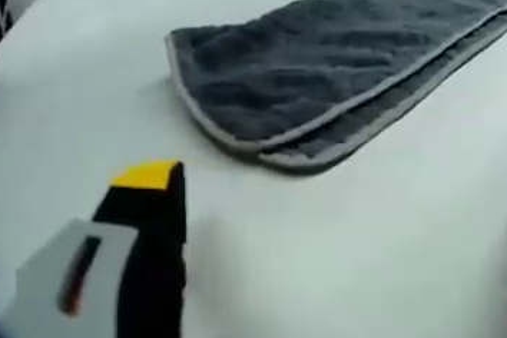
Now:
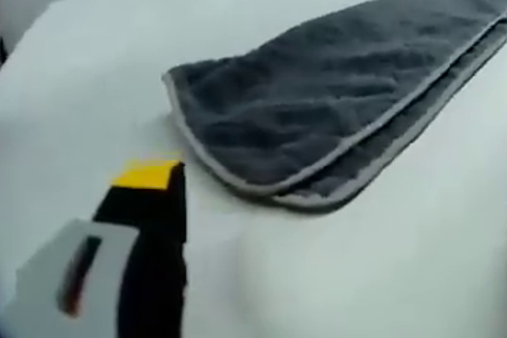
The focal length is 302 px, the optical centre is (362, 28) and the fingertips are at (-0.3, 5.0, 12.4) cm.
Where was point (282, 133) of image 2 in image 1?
[274, 96]
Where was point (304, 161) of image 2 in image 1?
[293, 122]
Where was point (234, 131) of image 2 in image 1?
[227, 90]
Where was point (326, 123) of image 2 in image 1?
[319, 89]
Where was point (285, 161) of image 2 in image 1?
[275, 120]
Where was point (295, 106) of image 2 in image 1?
[290, 72]
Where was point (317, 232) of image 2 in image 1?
[300, 193]
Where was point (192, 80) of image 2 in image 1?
[194, 45]
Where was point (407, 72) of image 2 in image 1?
[404, 49]
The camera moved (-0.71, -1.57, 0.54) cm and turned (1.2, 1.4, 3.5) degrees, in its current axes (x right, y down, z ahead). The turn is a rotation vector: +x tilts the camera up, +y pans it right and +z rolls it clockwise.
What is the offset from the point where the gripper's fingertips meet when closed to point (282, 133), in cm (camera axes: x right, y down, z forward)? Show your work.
Same point in image 1: (274, 96)
Lens distortion: too large to triangulate
Depth by eye ≈ 17.9 cm
Right of the camera ≈ -5.1 cm
Down from the camera ≈ 6.7 cm
From the fingertips = (right, down, depth) - fingertips = (-5.1, 6.7, 17.9) - (-0.3, 5.0, 12.4) = (-4.8, 1.7, 5.5) cm
Between the fingers? no
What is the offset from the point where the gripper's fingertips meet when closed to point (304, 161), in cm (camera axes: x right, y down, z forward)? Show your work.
Same point in image 1: (293, 122)
Lens distortion: too large to triangulate
Depth by eye ≈ 16.3 cm
Right of the camera ≈ -3.4 cm
Down from the camera ≈ 7.8 cm
From the fingertips = (right, down, depth) - fingertips = (-3.4, 7.8, 16.3) - (-0.3, 5.0, 12.4) = (-3.1, 2.8, 3.9) cm
Between the fingers? no
